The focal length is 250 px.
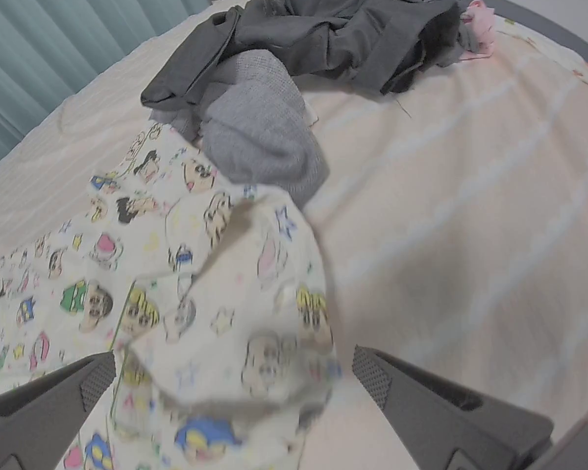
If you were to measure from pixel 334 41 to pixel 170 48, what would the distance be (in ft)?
2.150

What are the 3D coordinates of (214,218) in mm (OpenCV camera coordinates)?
(-64, -13, 199)

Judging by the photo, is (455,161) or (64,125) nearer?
(455,161)

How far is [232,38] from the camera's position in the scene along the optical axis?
0.228 m

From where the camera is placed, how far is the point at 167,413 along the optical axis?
15.9cm

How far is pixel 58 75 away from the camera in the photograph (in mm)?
779

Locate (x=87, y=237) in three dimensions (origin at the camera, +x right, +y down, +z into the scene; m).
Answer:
(-0.268, 0.005, 0.261)

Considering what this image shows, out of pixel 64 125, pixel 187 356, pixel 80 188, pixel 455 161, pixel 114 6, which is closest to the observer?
pixel 187 356

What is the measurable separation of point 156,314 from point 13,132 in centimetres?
163.7

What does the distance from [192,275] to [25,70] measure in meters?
1.544

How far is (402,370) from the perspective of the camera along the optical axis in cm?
7.7

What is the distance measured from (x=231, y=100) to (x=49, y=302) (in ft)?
1.116

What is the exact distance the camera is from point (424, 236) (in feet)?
0.658

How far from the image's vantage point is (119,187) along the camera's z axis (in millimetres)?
285

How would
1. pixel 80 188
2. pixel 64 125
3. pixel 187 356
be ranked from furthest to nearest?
pixel 64 125 → pixel 80 188 → pixel 187 356

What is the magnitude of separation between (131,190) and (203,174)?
5.16 inches

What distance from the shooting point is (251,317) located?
0.192 meters

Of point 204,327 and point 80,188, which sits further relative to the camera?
point 80,188

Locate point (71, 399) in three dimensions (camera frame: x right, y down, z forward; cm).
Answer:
(-6.1, 5.0, 4.7)

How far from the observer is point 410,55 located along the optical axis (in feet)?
0.809

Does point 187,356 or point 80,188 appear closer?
point 187,356

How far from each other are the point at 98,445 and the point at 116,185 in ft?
1.026

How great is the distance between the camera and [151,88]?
259mm
